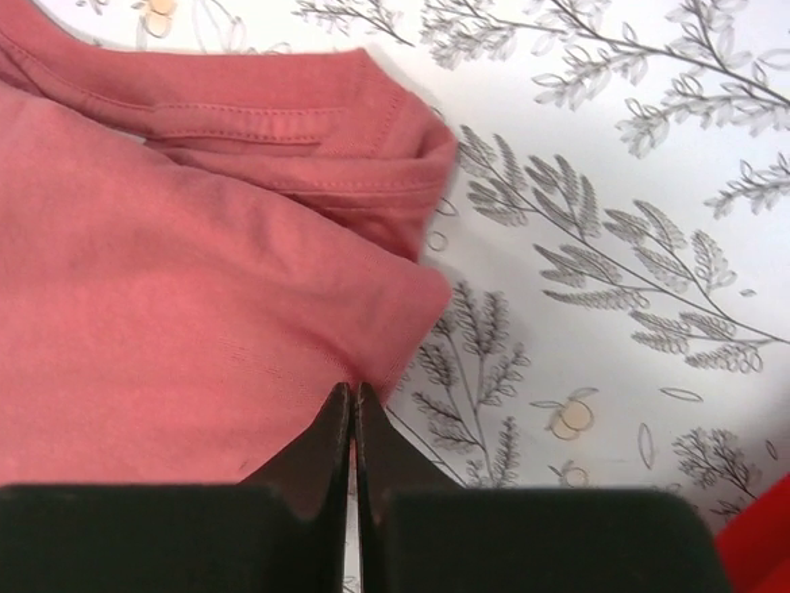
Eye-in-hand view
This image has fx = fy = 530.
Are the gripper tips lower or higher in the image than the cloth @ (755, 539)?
Higher
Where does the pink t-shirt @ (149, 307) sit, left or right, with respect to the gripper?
Left
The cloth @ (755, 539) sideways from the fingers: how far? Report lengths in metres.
Right: 0.099 metres
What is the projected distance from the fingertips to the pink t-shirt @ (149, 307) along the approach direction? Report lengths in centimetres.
~3.8 centimetres
